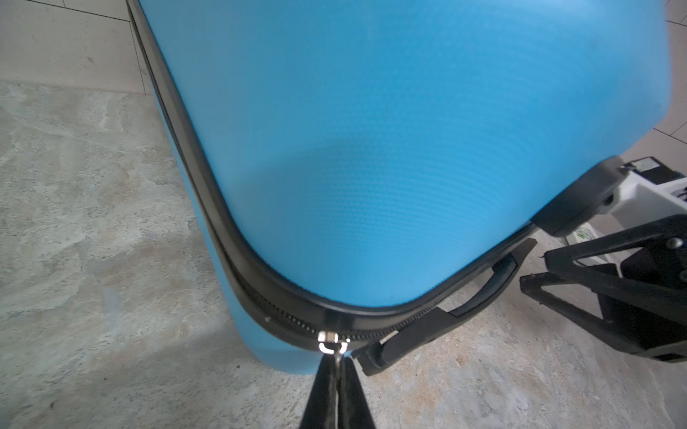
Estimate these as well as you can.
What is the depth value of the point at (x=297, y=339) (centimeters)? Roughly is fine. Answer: roughly 9 cm
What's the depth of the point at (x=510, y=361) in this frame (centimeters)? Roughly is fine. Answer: roughly 23 cm
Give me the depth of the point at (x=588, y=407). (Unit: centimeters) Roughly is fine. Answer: roughly 22 cm
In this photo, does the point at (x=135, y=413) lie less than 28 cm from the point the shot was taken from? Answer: yes
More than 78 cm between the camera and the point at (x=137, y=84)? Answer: no
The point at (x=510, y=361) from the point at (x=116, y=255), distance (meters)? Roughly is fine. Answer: roughly 0.35 m
